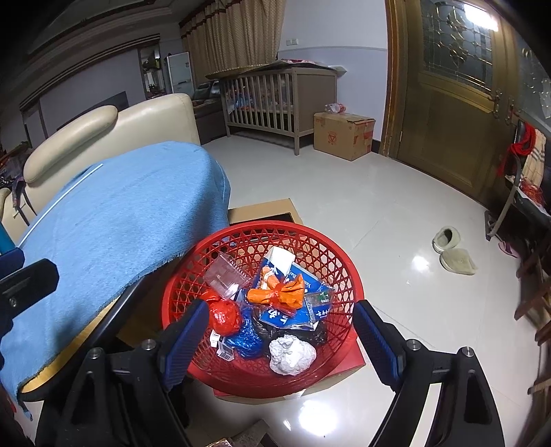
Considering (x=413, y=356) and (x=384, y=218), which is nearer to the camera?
(x=413, y=356)

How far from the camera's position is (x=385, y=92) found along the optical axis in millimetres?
1440

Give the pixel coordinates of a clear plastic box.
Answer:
(225, 275)

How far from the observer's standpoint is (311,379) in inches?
6.64

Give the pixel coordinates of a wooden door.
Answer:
[447,103]

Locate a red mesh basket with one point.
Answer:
[347,275]

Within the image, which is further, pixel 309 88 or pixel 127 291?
pixel 309 88

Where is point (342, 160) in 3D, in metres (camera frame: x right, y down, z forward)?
(0.577, -0.738, 1.765)

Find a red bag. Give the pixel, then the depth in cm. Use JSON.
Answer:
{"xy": [224, 316], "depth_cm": 25.0}

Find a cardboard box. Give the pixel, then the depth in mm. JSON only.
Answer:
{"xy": [344, 134], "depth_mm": 1618}

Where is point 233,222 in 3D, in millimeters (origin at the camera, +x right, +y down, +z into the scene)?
(-114, -48, 525)

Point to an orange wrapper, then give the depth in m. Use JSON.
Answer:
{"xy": [279, 295], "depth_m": 0.246}

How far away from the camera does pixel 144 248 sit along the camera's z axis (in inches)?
9.12

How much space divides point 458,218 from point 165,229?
173.5cm

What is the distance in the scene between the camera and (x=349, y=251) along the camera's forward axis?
1.020 metres

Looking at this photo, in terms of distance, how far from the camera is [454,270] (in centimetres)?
83.4

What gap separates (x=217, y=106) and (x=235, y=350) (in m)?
2.831

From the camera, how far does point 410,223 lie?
3.736 ft

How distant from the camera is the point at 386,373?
0.210ft

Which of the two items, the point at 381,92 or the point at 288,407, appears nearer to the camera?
the point at 288,407

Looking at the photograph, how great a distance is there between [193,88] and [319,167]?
145.38 inches

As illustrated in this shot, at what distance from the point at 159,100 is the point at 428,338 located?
1.545 m

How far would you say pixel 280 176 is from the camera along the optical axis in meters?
1.585
